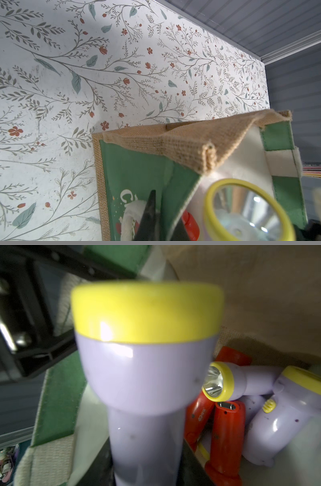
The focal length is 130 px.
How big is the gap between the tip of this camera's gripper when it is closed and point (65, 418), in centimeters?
7.1

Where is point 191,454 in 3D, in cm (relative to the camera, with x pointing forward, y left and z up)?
(7.3, -1.6, -4.3)

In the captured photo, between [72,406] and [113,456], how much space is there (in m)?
0.07

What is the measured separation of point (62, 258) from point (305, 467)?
282 millimetres

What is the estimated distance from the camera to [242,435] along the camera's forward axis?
18.8 centimetres

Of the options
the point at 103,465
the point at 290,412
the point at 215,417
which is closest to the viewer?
the point at 103,465

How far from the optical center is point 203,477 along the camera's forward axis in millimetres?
64

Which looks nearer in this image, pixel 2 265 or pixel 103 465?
pixel 2 265

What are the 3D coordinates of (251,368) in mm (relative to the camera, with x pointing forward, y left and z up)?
(186, -116, -3)

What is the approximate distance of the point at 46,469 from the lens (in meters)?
0.10

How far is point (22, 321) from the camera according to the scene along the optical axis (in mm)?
58

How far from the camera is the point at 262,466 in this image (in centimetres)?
18.7

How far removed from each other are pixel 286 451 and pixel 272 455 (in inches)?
0.76

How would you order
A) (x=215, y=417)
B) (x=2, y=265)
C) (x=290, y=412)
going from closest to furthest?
1. (x=2, y=265)
2. (x=290, y=412)
3. (x=215, y=417)

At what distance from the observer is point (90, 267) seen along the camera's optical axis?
0.223ft

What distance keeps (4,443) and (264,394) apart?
74.8 cm

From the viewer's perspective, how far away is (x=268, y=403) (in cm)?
17.9

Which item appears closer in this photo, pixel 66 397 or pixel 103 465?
pixel 103 465

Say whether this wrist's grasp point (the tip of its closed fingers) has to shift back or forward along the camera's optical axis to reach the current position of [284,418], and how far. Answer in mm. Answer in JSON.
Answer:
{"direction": "forward", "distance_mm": 69}

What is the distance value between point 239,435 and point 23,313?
0.770 ft

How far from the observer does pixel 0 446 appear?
1.355 feet

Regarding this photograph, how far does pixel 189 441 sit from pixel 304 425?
15.9cm

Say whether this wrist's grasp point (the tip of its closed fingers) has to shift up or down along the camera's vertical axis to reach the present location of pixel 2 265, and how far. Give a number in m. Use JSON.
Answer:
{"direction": "up", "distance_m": 0.083}

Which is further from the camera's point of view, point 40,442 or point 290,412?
point 290,412

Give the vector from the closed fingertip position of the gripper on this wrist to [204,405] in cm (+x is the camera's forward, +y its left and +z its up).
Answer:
(10.5, -7.1, -0.5)

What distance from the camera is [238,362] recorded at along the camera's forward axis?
21.6cm

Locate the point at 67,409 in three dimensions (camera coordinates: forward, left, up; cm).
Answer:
(10.5, 7.7, -3.4)
